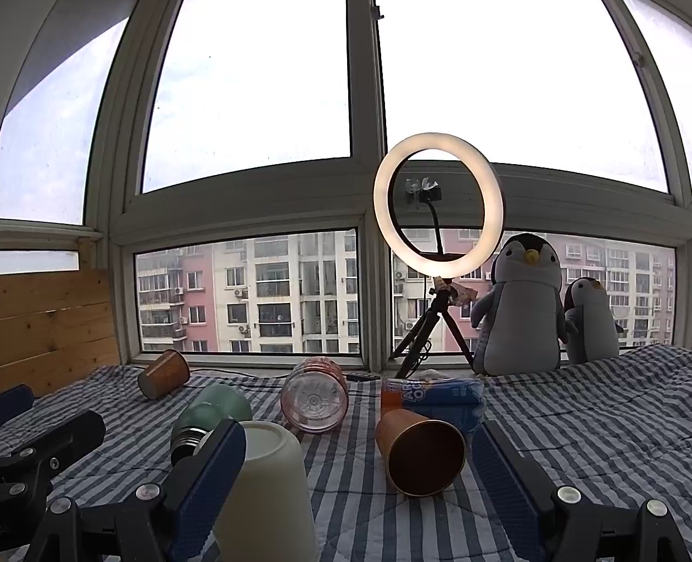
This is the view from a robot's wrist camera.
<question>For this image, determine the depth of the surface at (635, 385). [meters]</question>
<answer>0.397m</answer>
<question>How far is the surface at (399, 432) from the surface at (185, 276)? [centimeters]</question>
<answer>74.1cm</answer>
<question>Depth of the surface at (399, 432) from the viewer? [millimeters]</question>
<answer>256mm</answer>
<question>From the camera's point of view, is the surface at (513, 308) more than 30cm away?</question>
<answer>yes</answer>
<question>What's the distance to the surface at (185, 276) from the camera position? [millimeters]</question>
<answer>816mm</answer>
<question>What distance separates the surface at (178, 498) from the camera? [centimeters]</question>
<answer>6.4cm</answer>
